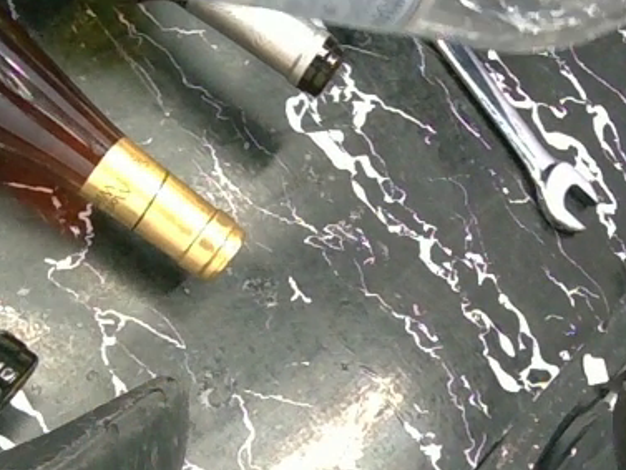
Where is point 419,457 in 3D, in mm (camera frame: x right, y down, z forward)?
(55, 115, 358)

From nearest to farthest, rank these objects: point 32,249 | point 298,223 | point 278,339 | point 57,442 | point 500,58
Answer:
1. point 57,442
2. point 32,249
3. point 278,339
4. point 298,223
5. point 500,58

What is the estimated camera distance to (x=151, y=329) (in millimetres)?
332

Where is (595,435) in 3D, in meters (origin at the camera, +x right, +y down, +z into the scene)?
(0.170, 0.121, 0.406)

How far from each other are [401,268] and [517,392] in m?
0.098

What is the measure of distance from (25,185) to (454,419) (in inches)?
9.25

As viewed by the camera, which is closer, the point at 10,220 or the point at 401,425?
the point at 10,220

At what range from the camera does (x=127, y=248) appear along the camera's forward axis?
1.115 feet

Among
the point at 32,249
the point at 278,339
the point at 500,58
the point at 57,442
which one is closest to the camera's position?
the point at 57,442

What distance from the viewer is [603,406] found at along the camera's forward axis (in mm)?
416

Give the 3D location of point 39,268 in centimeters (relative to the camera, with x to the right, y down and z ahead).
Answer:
(-11.5, 1.5, 32.4)

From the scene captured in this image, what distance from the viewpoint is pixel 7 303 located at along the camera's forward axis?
31.5 cm

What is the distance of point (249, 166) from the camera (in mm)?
376

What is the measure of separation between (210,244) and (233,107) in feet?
0.349

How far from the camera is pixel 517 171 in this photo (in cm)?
44.2

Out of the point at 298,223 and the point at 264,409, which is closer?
the point at 264,409

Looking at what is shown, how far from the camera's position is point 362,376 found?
1.185ft

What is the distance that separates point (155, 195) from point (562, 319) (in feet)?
0.833

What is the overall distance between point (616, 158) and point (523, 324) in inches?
6.07

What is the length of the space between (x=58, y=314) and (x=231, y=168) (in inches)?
4.27

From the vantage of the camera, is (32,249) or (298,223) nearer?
(32,249)

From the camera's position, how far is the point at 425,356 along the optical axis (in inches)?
14.87

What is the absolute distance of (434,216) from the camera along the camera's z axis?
1.336ft
